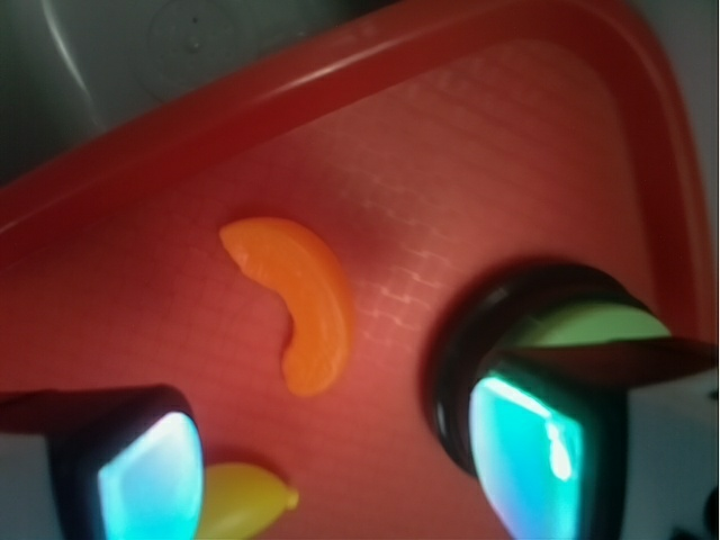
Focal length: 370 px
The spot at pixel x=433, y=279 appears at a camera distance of 128 mm.
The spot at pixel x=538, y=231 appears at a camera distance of 129 mm.
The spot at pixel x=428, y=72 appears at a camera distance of 116 mm.
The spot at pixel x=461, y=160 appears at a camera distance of 122 mm.
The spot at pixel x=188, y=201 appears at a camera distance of 115 mm.
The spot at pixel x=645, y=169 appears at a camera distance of 127 mm.
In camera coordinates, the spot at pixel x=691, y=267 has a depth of 128 mm.
